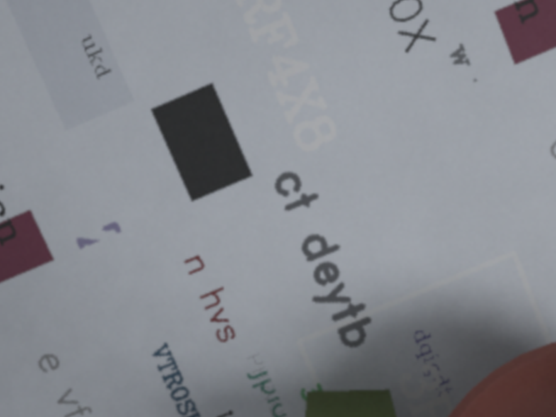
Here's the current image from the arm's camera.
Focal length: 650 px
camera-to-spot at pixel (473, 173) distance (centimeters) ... 23.1
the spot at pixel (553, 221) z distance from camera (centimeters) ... 23.1
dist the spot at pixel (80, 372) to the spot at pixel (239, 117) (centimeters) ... 11.2
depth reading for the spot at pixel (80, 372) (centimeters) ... 25.0
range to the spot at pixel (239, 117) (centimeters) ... 23.5
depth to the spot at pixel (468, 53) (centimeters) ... 22.6
